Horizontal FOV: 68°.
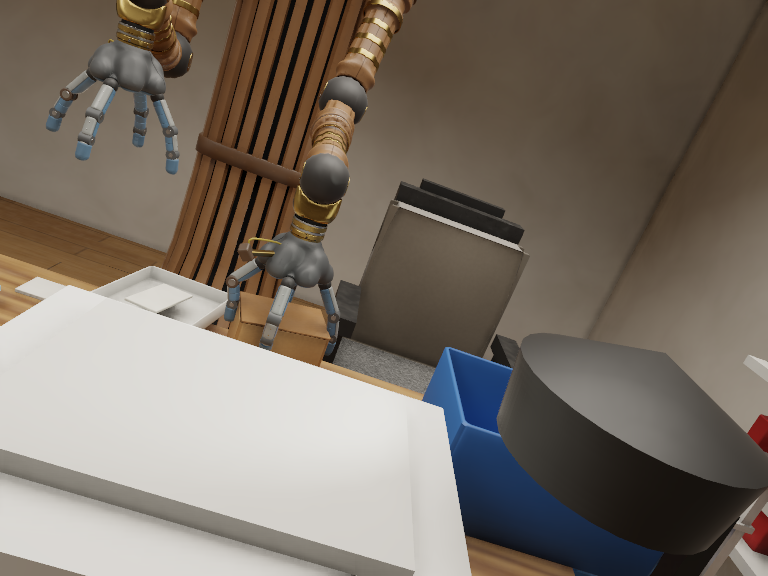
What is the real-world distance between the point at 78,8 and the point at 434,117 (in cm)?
193.3

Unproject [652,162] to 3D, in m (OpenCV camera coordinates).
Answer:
(1.498, -0.700, 3.170)

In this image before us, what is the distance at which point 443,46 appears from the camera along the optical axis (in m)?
2.984

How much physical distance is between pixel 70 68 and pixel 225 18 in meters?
0.886

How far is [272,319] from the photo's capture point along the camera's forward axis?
90.7 centimetres

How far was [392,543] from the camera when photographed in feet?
1.474

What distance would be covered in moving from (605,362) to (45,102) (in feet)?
11.360

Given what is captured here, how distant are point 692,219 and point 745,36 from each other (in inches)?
39.96

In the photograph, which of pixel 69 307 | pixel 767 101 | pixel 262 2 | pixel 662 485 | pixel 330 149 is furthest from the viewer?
pixel 767 101

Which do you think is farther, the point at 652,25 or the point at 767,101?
the point at 652,25

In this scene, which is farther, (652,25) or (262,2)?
(652,25)

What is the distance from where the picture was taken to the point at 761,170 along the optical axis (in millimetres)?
2507

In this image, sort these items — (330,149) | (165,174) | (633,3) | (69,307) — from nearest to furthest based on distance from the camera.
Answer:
(69,307) < (330,149) < (633,3) < (165,174)

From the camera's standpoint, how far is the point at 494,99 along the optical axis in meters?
3.068

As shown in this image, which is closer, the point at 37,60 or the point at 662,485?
the point at 662,485

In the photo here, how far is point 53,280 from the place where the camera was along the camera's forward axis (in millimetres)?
1113

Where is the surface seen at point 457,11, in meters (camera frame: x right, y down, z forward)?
(0.379, -1.425, 2.928)

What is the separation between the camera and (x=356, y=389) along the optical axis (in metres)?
0.651

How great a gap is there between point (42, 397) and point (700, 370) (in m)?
2.596

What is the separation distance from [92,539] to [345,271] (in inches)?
119.07

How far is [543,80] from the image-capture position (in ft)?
9.955

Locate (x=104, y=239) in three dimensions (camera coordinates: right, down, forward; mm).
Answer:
(-1588, -276, 3228)

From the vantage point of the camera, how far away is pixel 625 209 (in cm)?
325.8
